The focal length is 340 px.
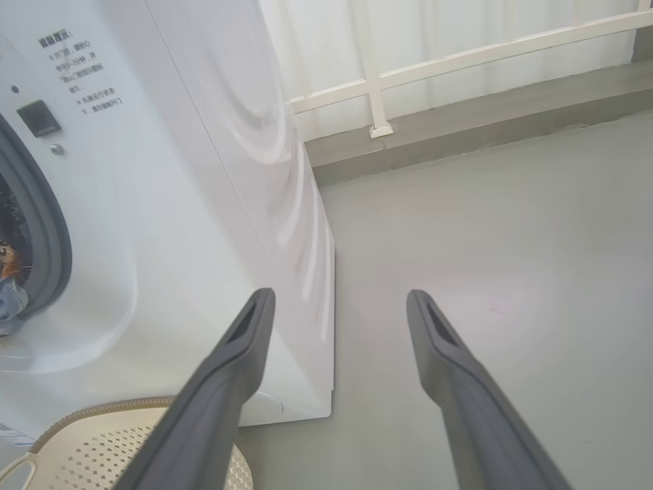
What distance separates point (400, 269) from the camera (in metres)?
0.708

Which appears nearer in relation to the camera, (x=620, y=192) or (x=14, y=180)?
(x=14, y=180)

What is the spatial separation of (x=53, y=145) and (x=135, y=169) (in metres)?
0.071

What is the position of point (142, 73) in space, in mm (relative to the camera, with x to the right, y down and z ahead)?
(-113, -105, 214)

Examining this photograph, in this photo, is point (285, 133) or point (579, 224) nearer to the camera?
point (285, 133)

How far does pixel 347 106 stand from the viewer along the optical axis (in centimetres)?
119.2

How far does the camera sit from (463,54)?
1.048 metres

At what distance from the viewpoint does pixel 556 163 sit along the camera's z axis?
0.858 m

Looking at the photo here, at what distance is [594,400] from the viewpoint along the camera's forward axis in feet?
1.312

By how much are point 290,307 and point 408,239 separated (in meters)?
0.466

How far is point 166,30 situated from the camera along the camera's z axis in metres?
0.245

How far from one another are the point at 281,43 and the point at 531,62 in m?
0.805

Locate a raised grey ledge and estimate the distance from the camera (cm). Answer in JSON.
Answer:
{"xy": [509, 115], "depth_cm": 100.9}

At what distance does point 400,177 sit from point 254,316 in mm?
1012

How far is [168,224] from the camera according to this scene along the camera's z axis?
0.883ft

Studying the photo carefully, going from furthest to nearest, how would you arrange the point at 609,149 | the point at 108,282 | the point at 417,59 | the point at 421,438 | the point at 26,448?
the point at 417,59, the point at 609,149, the point at 26,448, the point at 421,438, the point at 108,282

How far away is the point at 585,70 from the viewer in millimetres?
1118

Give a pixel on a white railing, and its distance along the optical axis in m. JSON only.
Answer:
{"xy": [474, 55], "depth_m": 1.045}

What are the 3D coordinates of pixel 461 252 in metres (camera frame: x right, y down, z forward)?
(0.282, 0.017, 0.695)
